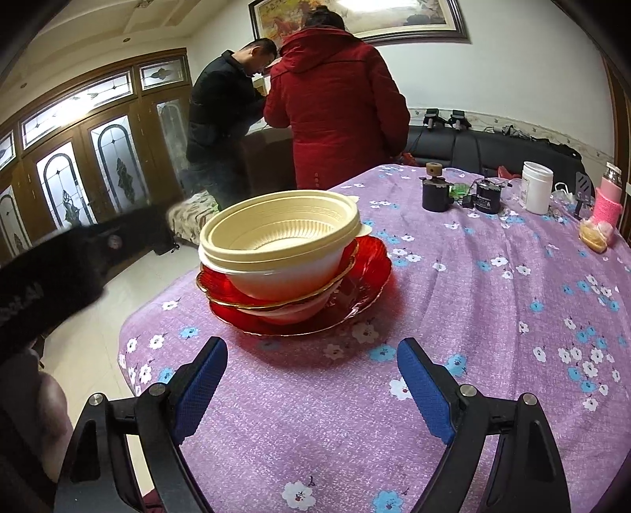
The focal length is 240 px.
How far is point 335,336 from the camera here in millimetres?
229

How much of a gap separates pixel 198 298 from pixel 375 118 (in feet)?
2.866

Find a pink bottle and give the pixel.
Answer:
(607, 197)

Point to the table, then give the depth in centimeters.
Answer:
(473, 315), 21.2 centimeters

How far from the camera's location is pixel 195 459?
129 millimetres

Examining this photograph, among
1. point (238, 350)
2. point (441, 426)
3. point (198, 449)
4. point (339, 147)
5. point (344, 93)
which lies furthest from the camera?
point (339, 147)

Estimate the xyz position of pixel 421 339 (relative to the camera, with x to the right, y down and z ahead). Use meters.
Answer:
(0.104, 0.063, 0.208)

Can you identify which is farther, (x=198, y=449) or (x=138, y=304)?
(x=138, y=304)

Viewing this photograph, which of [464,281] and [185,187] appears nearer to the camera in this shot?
[464,281]

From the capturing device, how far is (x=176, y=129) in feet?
7.714

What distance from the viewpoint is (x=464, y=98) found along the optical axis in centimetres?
104.5

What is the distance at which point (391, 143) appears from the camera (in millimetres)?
812

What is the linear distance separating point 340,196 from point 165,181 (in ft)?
10.225

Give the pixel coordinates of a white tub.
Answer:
[535,187]

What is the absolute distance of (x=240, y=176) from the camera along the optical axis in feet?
4.224

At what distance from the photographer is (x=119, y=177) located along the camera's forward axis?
1.970m

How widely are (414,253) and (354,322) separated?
0.152 m

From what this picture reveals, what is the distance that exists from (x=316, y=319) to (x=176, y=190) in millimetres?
3170

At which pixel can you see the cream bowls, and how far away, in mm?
[284,233], 277 mm

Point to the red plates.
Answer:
(370, 276)

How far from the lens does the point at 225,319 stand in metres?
0.206

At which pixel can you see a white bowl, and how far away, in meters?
(287, 276), 0.165 meters

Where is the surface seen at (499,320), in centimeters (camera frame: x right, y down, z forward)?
(20.1, 5.1, 19.8)
